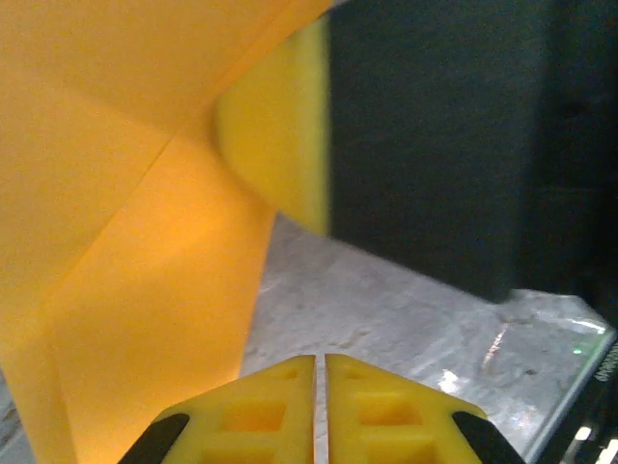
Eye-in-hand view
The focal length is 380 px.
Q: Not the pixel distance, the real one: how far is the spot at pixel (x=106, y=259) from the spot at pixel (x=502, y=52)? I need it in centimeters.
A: about 8 cm
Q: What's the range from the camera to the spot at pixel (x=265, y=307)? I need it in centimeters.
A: about 11 cm
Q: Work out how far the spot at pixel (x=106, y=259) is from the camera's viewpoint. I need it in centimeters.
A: about 8 cm
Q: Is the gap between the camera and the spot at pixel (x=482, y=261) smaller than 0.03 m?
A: no
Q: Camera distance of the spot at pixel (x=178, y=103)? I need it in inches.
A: about 3 in
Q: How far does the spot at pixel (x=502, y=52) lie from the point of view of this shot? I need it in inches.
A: about 2 in
